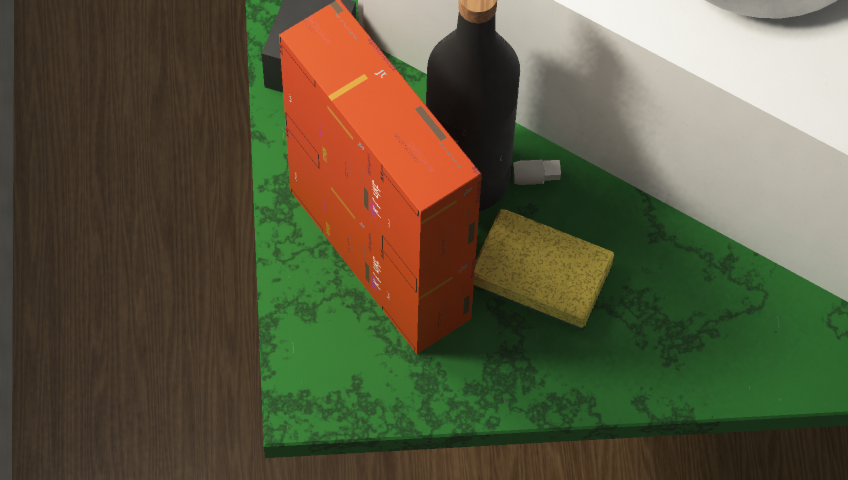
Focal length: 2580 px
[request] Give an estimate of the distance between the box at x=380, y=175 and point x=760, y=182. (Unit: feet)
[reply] about 1.1 feet
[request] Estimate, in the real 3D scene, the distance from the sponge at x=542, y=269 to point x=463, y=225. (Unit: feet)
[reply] about 0.6 feet
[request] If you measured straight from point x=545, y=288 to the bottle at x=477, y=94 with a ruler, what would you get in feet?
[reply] about 0.7 feet
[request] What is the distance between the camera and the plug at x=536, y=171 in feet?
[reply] about 7.4 feet
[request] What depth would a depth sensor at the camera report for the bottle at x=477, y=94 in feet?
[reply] about 6.8 feet
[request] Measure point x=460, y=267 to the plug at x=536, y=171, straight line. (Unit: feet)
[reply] about 0.6 feet
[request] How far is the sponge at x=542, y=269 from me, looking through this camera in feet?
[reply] about 7.2 feet
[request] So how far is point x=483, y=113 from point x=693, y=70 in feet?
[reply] about 0.6 feet
